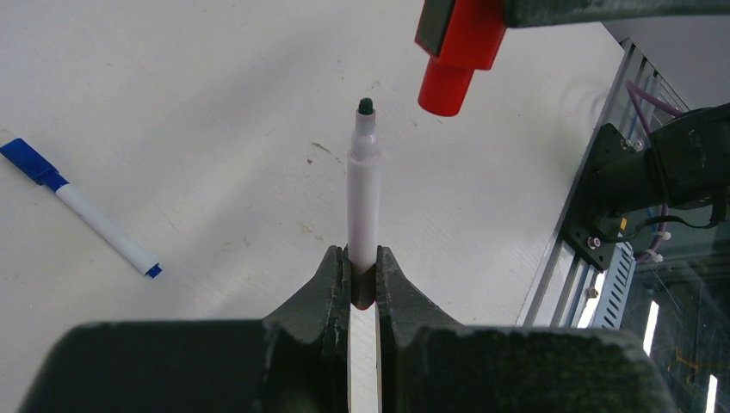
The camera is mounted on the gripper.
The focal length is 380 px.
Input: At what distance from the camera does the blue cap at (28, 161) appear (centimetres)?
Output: 20.3
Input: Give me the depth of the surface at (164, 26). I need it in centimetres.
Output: 26.6
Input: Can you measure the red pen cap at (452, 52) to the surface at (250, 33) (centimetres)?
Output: 27.8
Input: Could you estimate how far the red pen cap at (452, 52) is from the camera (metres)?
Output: 0.065
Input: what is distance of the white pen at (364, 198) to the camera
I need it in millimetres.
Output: 102
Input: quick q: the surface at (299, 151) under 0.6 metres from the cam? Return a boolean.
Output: True
